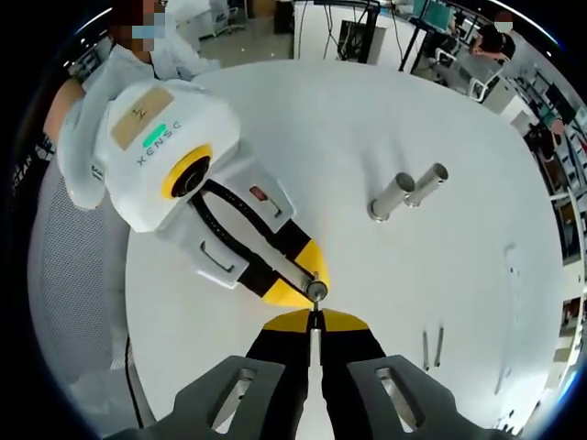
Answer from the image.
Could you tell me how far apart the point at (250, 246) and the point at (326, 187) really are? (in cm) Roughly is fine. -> 10 centimetres
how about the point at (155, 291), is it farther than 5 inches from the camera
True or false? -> true
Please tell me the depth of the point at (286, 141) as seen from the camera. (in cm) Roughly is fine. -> 23 centimetres
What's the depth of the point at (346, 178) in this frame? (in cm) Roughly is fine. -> 21 centimetres
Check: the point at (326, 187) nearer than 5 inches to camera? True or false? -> false
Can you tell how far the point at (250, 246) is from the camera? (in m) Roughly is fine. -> 0.18 metres
